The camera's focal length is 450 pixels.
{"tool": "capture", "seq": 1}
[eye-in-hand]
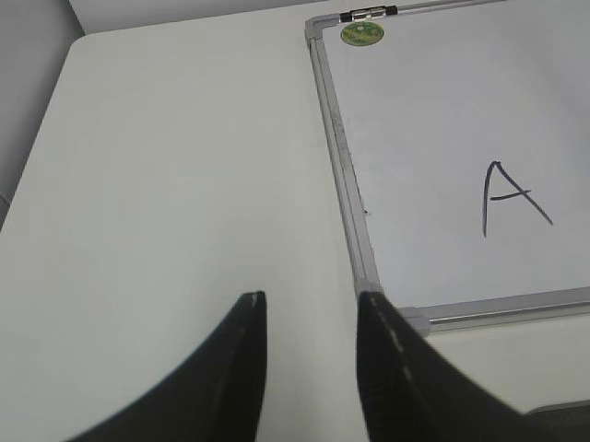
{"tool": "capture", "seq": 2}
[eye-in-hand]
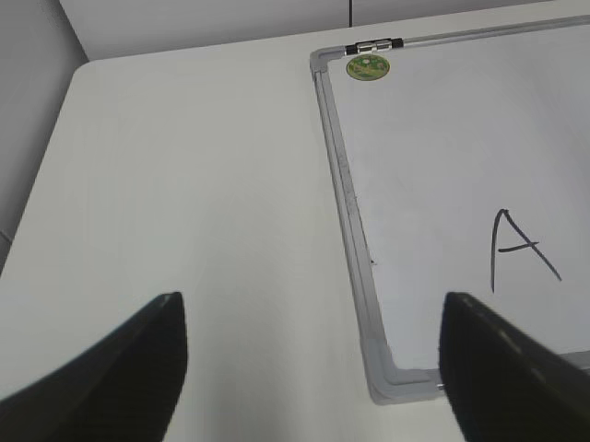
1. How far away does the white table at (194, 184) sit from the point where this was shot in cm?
It's about 49.8 cm away.
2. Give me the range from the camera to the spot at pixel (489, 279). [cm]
39.0 cm.
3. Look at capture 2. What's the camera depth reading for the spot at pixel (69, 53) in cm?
Around 68.8 cm.
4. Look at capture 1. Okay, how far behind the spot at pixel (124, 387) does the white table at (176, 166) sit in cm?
Roughly 14.2 cm.
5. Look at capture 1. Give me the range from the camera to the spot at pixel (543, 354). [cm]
Around 33.0 cm.
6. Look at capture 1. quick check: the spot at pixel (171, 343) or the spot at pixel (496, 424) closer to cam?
That would be the spot at pixel (496, 424).
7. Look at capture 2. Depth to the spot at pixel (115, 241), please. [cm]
46.0 cm from the camera.
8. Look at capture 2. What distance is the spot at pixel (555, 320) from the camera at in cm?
The camera is 36.3 cm from the spot at pixel (555, 320).
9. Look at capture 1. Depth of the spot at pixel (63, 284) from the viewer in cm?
Looks like 40.7 cm.
